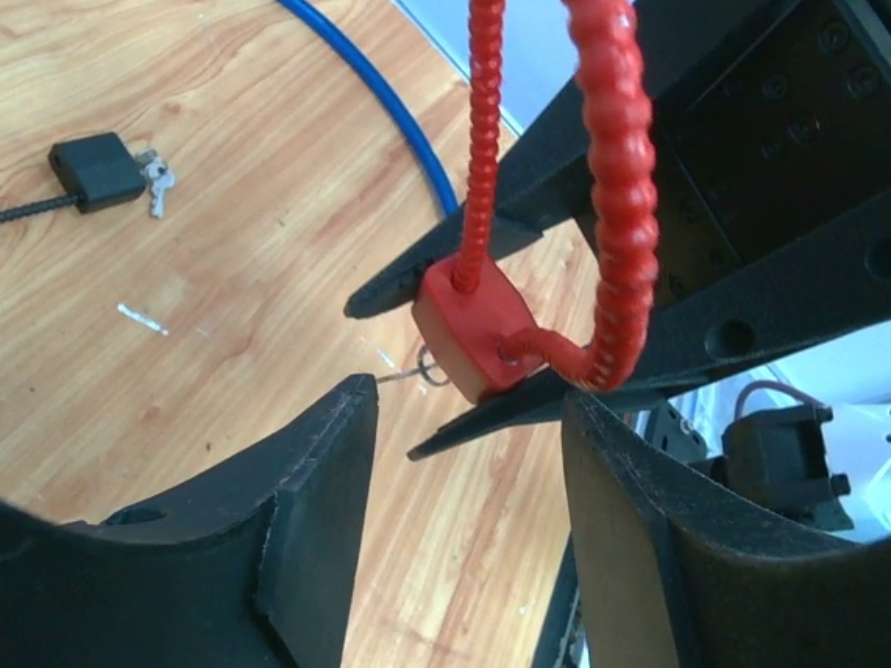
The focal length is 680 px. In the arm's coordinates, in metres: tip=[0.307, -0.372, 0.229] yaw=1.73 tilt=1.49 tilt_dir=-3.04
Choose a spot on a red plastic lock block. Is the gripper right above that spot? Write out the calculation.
Red plastic lock block: at (465, 320)
Where the gripper would land: (168, 569)
Error right in the image ≈ -0.005 m, after correcting for the viewing angle (in raw pixels, the point is right of the landing spot)
Error up in the image ≈ 0.016 m
Image right, in the arm's axes = (cos(yaw), sin(yaw)) = (cos(1.73), sin(1.73)) = (-0.159, 0.987)
Image up, in the arm's axes = (-sin(yaw), cos(yaw)) = (-0.987, -0.159)
Move = error right × image right + error up × image up = -0.005 × (-0.159, 0.987) + 0.016 × (-0.987, -0.159) = (-0.015, -0.007) m
Target = tip + move = (0.307, -0.372) + (-0.015, -0.007) = (0.292, -0.379) m
Length of the move = √((-0.015)² + (-0.007)²) = 0.017 m
Lined up (within 0.02 m)? 0.017 < 0.02, so yes
